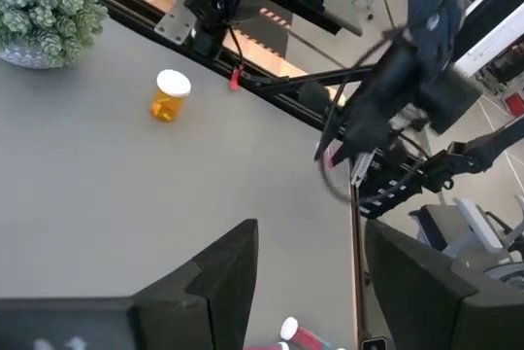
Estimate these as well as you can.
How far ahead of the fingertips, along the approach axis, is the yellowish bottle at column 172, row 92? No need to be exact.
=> 34 cm from the fingertips.
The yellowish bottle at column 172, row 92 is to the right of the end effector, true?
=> no
